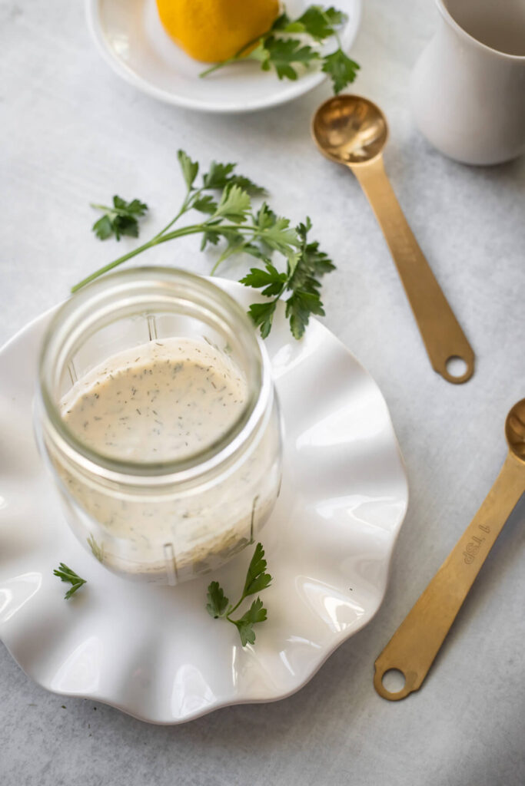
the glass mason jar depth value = 339 mm
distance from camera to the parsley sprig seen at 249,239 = 463 mm
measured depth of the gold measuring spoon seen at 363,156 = 487 mm
